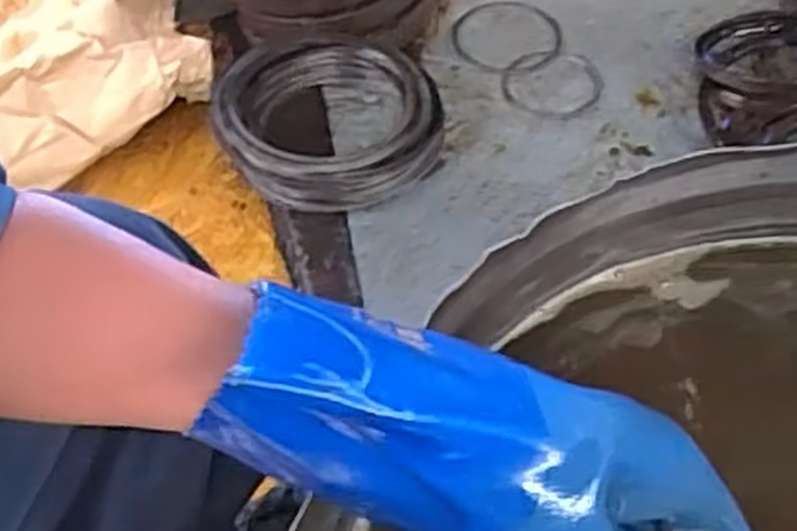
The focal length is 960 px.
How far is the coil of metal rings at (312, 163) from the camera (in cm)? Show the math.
Endpoints: (211, 124), (443, 124)
True size ≈ 24.4 cm
Size in pixels = 443 − 211 = 232 px
Depth = focal length × true size ÷ size in pixels = 960 × 24.4 ÷ 232 = 101.0 cm
